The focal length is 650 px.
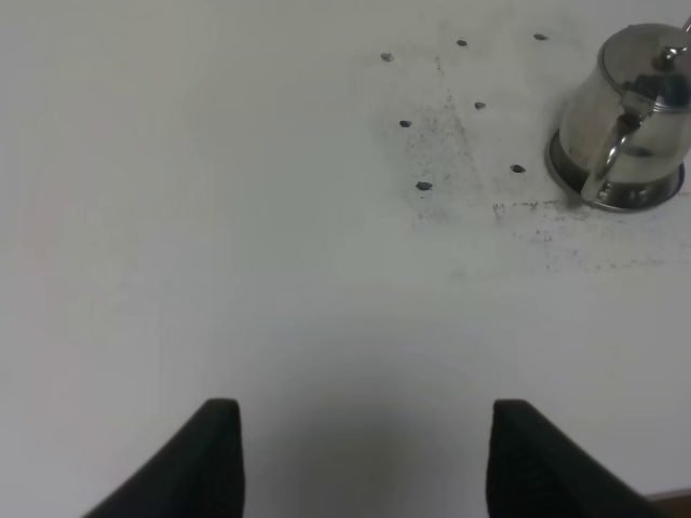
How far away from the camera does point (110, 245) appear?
1.188ft

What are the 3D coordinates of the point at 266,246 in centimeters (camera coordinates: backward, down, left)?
(-36.1, -0.4, 4.3)

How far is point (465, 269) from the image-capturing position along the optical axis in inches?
13.84

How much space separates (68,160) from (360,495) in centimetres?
26.7

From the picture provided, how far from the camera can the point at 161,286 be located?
0.344 meters

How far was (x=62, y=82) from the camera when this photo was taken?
452 millimetres

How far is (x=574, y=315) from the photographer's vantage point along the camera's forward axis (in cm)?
33.5

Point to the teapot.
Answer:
(632, 108)

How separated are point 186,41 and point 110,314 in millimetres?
236

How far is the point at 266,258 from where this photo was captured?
0.356 metres

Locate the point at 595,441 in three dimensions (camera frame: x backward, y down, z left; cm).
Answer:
(-29.6, 8.4, -11.2)

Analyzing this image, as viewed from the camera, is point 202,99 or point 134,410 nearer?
point 134,410

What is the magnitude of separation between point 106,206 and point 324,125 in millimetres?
142

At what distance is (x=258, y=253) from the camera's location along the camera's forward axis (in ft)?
1.173

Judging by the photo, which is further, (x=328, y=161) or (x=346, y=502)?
(x=328, y=161)

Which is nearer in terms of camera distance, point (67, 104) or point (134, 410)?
point (134, 410)

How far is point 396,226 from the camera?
36.9 centimetres
